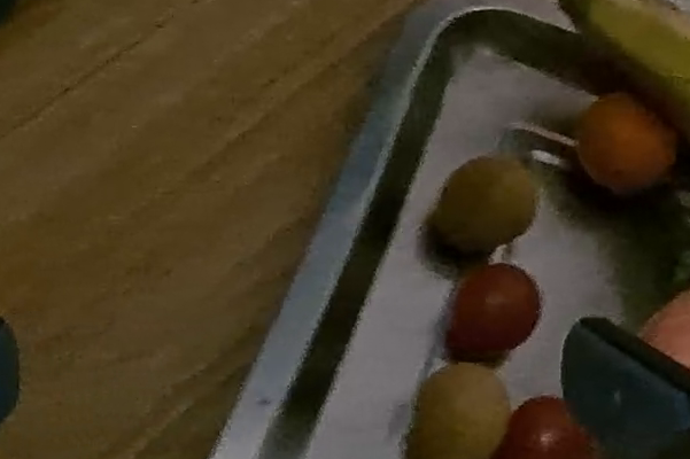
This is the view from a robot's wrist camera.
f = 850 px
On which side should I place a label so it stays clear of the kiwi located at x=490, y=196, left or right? left
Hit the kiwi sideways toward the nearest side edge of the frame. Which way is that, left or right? right
